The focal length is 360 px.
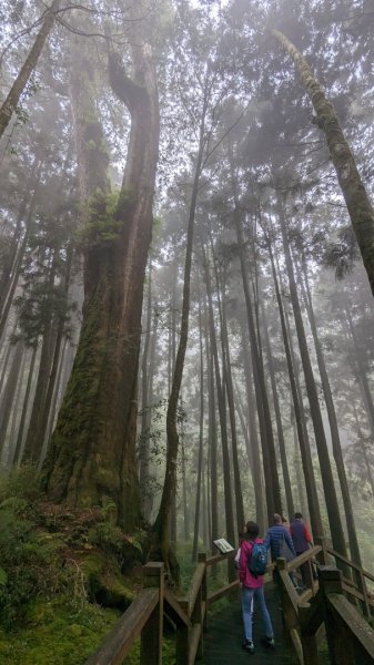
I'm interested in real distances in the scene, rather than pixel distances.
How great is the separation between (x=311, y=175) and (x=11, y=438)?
19.2 metres

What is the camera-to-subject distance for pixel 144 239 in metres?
9.54

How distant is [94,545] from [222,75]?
1085 cm

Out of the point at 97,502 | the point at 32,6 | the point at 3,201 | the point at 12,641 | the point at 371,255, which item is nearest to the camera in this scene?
the point at 12,641

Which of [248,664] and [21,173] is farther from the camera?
[21,173]

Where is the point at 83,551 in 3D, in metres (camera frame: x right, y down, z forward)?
(-1.35, 2.86, 4.74)

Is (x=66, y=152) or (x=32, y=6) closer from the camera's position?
(x=32, y=6)

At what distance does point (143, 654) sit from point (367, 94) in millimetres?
16201

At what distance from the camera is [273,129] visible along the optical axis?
10.7 m

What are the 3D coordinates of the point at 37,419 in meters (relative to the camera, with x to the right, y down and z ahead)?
(-4.07, 2.37, 9.87)

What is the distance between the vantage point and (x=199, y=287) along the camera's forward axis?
18.0 metres

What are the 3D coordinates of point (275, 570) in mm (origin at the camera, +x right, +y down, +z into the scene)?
(1316, 3527, 5383)

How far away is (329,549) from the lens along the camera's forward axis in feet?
24.6

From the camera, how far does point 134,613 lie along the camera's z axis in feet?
6.75

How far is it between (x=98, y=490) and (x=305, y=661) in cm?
365

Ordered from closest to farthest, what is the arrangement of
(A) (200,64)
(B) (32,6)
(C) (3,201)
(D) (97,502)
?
(D) (97,502) → (A) (200,64) → (B) (32,6) → (C) (3,201)

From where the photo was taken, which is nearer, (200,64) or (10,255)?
(200,64)

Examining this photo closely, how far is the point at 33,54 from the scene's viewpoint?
5.66 metres

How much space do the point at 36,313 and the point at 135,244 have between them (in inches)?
161

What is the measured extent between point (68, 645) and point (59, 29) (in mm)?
15094

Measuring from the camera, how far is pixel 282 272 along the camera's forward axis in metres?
16.0

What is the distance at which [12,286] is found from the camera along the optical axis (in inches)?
507

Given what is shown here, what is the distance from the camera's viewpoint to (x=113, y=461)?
21.1 feet
